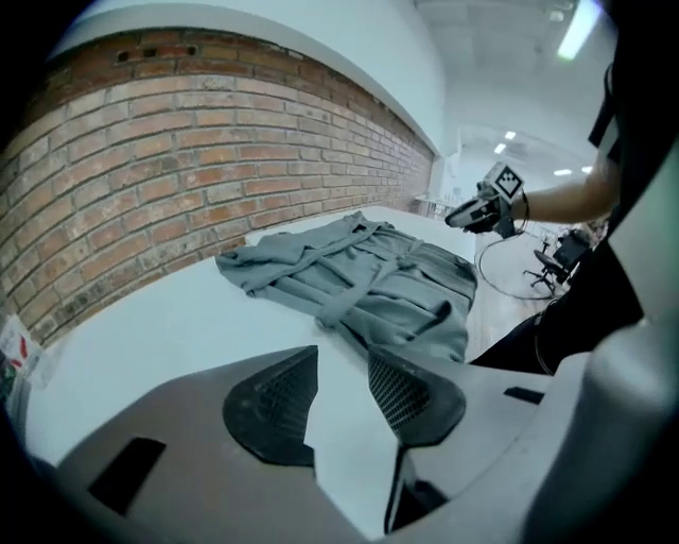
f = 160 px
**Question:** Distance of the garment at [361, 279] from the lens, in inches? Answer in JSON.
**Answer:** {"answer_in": 10.5}

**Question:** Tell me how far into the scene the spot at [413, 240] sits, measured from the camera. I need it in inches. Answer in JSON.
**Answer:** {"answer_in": 16.3}

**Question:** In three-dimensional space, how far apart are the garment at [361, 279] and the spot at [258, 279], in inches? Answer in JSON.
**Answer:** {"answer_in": 7.2}

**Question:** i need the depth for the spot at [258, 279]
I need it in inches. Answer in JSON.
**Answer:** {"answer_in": 10.5}

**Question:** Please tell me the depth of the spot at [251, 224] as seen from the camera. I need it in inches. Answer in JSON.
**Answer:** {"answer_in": 20.1}

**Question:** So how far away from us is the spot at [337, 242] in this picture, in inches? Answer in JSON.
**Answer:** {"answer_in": 15.6}

